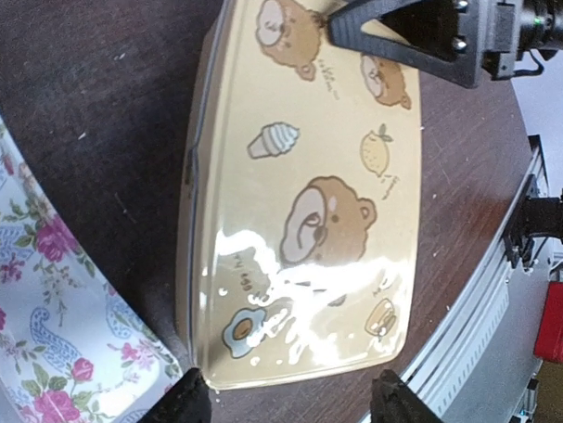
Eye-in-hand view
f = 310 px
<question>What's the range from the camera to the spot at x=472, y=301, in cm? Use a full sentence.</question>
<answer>The spot at x=472, y=301 is at a depth of 31 cm.</answer>
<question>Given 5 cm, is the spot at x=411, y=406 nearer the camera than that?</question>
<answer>No.</answer>
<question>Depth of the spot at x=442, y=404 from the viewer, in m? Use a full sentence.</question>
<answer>The estimated depth of the spot at x=442, y=404 from the camera is 0.28 m.</answer>
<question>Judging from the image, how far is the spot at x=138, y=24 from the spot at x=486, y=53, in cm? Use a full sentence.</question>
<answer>The vector from the spot at x=138, y=24 to the spot at x=486, y=53 has a length of 19 cm.</answer>
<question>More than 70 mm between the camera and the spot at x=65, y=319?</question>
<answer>Yes.</answer>
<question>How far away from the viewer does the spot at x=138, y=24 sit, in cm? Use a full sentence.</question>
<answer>The estimated depth of the spot at x=138, y=24 from the camera is 14 cm.</answer>
